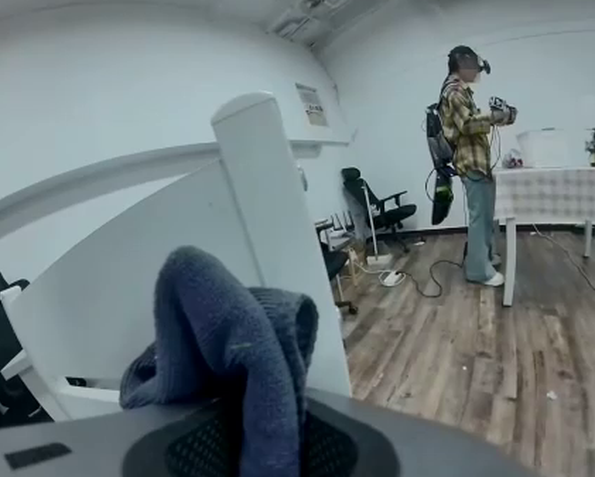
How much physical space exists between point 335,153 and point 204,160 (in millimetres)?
1681

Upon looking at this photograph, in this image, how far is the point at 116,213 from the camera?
1066 mm

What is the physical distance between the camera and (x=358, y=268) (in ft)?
6.617

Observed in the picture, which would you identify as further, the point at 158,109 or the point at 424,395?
the point at 158,109

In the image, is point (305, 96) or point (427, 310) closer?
point (427, 310)

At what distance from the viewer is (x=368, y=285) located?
1.663 meters

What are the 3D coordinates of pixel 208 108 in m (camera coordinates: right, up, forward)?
(-0.626, 0.993, 1.449)

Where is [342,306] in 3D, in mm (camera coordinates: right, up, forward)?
(305, -438, 1352)

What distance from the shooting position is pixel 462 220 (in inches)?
85.45

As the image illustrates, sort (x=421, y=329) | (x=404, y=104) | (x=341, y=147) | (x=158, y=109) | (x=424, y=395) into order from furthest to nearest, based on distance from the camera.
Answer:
(x=341, y=147)
(x=404, y=104)
(x=158, y=109)
(x=421, y=329)
(x=424, y=395)

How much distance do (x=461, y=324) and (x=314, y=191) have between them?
1.796m

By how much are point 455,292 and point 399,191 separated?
5.515 ft

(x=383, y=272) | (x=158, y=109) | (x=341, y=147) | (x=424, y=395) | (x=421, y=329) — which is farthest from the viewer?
(x=341, y=147)

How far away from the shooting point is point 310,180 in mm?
2304

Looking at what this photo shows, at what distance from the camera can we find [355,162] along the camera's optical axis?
288.8 cm

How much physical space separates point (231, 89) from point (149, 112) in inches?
28.77

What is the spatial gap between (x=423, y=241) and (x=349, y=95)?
6.677ft

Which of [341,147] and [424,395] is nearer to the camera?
[424,395]

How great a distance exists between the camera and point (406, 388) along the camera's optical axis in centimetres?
67.6

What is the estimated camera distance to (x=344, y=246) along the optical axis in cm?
164.9

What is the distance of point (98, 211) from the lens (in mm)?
989

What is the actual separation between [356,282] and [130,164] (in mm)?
1878

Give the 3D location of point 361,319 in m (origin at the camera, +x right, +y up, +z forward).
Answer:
(0.403, -0.485, 1.242)
